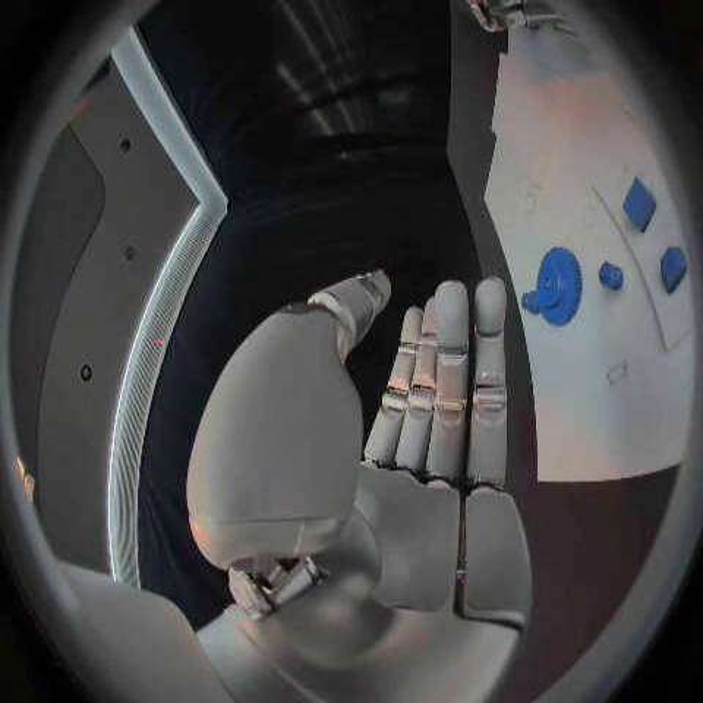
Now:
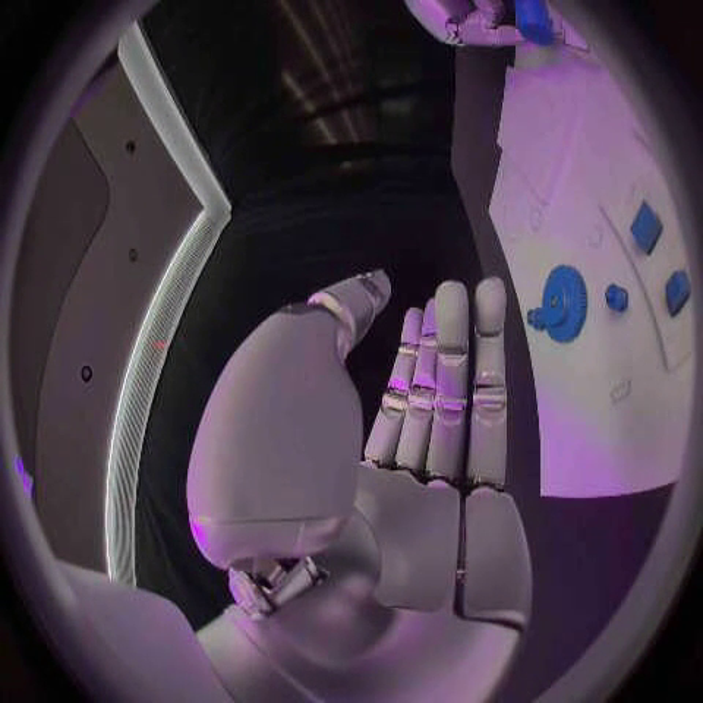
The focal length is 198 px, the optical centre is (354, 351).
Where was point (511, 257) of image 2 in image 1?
[507, 243]
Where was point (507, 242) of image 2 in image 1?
[502, 228]
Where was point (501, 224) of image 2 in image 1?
[496, 211]
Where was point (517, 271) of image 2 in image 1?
[512, 257]
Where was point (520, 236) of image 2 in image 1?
[515, 222]
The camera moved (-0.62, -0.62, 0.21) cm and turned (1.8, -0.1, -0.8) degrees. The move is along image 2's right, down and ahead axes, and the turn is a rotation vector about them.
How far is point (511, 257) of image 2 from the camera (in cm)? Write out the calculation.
Match in image 1: (507, 243)
Lens distortion: too large to triangulate
Depth by eye ≈ 24.2 cm
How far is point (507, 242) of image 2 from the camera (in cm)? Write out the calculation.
Match in image 1: (502, 228)
Lens distortion: too large to triangulate
Depth by eye ≈ 25.1 cm
